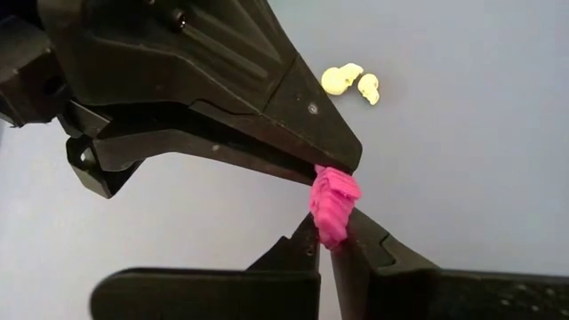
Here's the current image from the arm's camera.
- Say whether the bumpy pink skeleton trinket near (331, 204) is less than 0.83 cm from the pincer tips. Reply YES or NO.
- NO
